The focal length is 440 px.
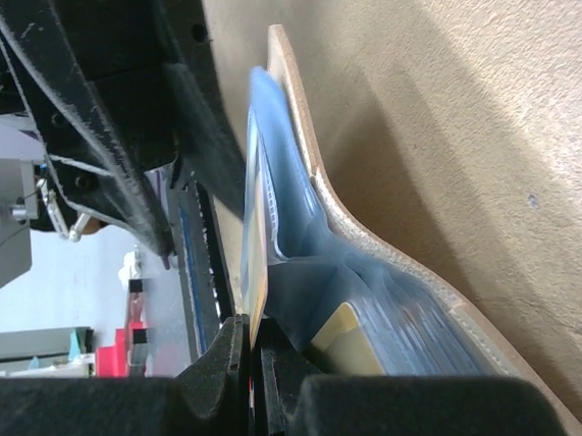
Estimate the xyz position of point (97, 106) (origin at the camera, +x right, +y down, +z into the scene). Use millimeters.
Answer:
(-73, -42, 161)

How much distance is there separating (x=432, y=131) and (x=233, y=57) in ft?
0.697

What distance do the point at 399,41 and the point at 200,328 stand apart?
317 millimetres

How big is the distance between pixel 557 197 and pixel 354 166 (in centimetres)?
7.9

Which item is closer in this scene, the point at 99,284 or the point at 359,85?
the point at 359,85

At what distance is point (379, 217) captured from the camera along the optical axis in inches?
5.99

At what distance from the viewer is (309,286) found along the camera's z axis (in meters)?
0.134

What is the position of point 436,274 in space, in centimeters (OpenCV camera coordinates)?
(4.1, 1.6, 12.8)

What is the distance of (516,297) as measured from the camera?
0.342 feet

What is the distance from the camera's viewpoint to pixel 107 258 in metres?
3.299

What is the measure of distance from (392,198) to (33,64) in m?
0.137

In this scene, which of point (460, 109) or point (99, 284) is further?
point (99, 284)

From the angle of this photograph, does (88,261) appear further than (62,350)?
Yes

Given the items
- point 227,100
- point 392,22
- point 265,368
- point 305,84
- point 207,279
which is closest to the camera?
point 265,368

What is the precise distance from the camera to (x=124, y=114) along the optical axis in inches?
7.93

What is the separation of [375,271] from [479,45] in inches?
2.47

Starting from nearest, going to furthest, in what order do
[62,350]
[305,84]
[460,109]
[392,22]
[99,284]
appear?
1. [460,109]
2. [392,22]
3. [305,84]
4. [62,350]
5. [99,284]

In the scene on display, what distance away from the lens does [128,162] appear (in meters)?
0.156

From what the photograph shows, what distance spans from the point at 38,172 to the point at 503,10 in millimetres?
1477

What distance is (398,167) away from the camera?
0.468 feet

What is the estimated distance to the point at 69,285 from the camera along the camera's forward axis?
123.25 inches

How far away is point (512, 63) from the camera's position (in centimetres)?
10.5

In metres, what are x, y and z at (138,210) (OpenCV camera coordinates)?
(-0.057, -0.003, 0.160)
